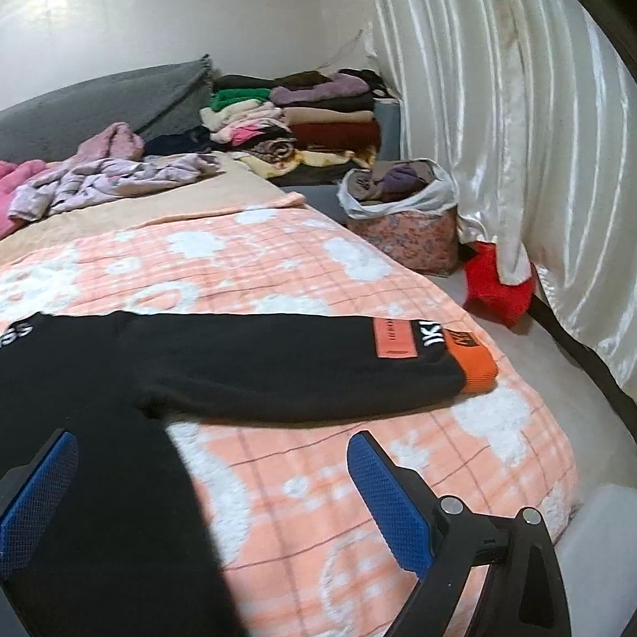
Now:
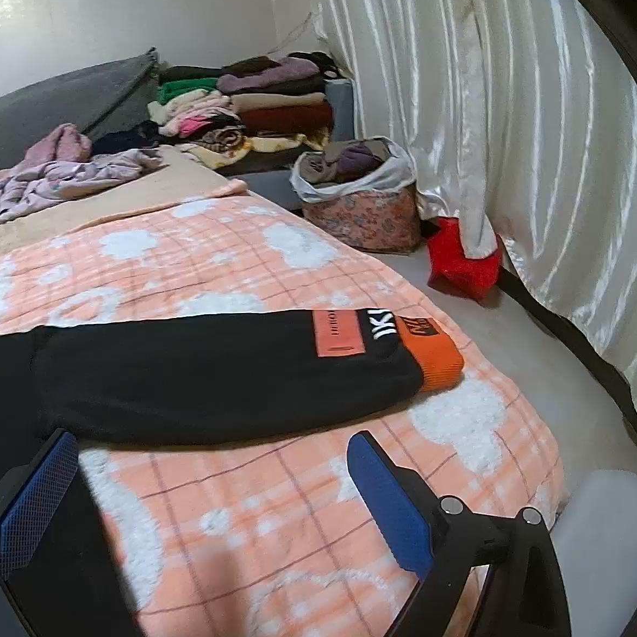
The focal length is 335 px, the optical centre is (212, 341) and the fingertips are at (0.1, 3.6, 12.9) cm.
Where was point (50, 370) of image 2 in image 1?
[136, 350]
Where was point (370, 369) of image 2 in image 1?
[421, 370]
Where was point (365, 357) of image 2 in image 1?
[417, 360]
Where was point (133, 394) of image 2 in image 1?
[222, 376]
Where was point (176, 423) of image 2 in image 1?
[263, 402]
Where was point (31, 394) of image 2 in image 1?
[118, 370]
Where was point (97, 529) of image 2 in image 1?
[188, 492]
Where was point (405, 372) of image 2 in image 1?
[450, 374]
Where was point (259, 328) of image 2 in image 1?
[328, 329]
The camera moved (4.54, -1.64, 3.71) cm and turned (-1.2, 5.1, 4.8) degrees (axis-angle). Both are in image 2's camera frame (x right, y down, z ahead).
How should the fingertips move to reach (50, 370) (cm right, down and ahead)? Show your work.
In image 1: (136, 350)
Lens distortion: too large to triangulate
Depth: about 28.2 cm
Right of the camera: about -15.0 cm
Down from the camera: about 2.7 cm
Offset = (right, down, depth) - fingertips = (-15.0, 2.7, 28.2) - (0.1, 3.6, 12.9) = (-15.1, -0.9, 15.3) cm
Between the fingers? no
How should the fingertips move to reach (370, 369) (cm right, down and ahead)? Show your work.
In image 1: (421, 370)
Lens distortion: large, but it has little effect on this depth
With the camera's turn undone = (421, 370) rotated by (1.2, -5.1, -4.8) degrees = (383, 346)
Disparity in y = 346 - 369 = -23 px
Pixels from centre = 346 - 341 = 5 px
Depth = (focal length * move down - pixels from centre * move ahead) / disparity = (335 * (-1.64) - 5 * 3.71) / (-23) = (-549.4 - 18.55) / (-23) = -567.95 / (-23) = 24.7 cm
Right of the camera: about 12.7 cm
Down from the camera: about 2.3 cm
Offset = (right, down, depth) - fingertips = (12.7, 2.3, 24.7) - (0.1, 3.6, 12.9) = (12.6, -1.3, 11.8) cm
Between the fingers? no
